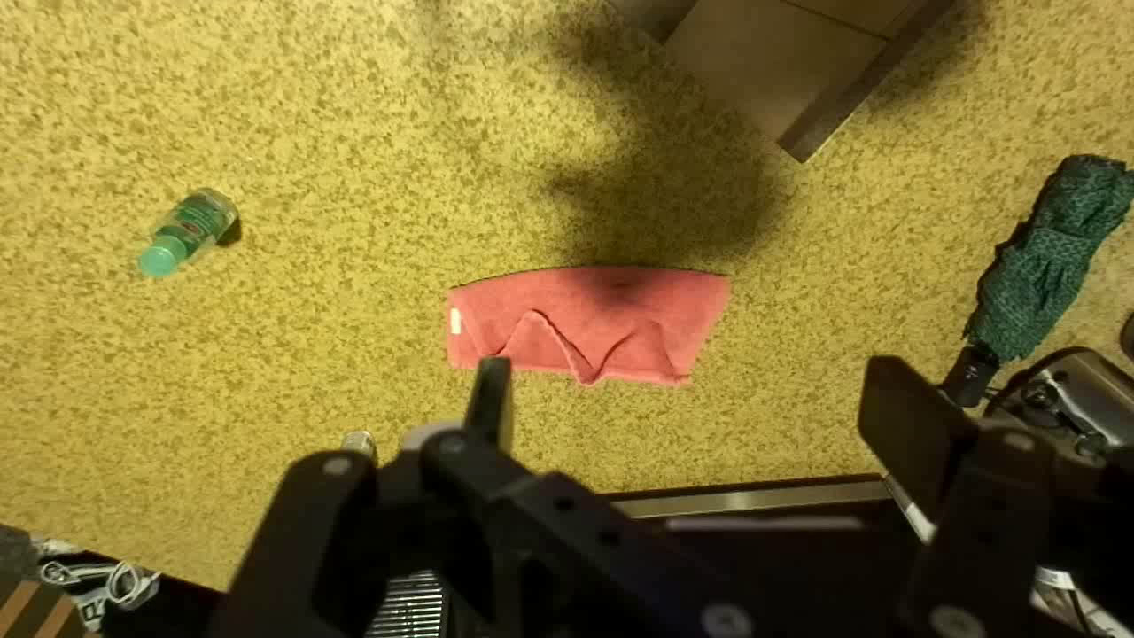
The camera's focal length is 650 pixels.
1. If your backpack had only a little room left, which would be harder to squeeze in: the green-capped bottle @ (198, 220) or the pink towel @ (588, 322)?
the pink towel
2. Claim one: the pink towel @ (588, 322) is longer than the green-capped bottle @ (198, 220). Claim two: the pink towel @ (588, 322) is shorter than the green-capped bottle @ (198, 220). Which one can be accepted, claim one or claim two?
claim one
